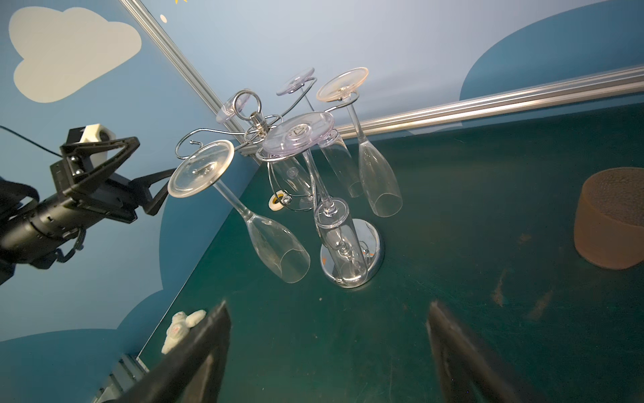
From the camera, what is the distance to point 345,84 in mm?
293

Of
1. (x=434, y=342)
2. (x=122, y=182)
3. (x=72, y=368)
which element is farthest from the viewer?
(x=72, y=368)

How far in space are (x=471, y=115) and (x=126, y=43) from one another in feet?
3.125

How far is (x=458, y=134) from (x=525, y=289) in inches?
14.14

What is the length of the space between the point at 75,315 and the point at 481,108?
3.524 feet

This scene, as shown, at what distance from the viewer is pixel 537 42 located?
0.421 meters

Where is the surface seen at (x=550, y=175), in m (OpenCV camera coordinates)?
(0.411, -0.013, 0.409)

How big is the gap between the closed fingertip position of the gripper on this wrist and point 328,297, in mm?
403

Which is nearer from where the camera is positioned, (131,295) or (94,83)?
(94,83)

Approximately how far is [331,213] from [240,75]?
643mm

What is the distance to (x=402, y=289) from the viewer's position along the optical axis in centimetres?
40.6

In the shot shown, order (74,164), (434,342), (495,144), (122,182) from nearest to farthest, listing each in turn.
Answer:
(434,342) < (74,164) < (122,182) < (495,144)

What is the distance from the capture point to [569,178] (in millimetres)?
392

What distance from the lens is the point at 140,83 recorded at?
685mm

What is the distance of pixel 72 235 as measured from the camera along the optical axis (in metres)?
0.310

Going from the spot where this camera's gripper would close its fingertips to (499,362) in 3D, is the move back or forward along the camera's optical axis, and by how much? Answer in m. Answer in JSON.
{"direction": "back", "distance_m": 0.031}

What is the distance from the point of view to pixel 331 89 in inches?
11.63

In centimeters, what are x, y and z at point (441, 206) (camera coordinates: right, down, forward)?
(24.5, 4.4, 47.0)

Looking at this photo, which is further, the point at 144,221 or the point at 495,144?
the point at 144,221

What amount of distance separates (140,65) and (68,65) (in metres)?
0.160

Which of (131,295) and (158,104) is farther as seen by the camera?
(158,104)

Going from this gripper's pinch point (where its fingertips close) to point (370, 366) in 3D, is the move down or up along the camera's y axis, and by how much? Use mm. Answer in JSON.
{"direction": "down", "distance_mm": 220}

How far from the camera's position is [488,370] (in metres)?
0.061

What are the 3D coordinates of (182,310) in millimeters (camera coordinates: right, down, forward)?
(-402, 334, 639)

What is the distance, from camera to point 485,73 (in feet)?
1.593

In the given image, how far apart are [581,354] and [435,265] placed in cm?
18.1

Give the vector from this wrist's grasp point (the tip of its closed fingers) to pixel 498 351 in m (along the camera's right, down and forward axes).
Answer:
(0.236, 0.161, 0.209)
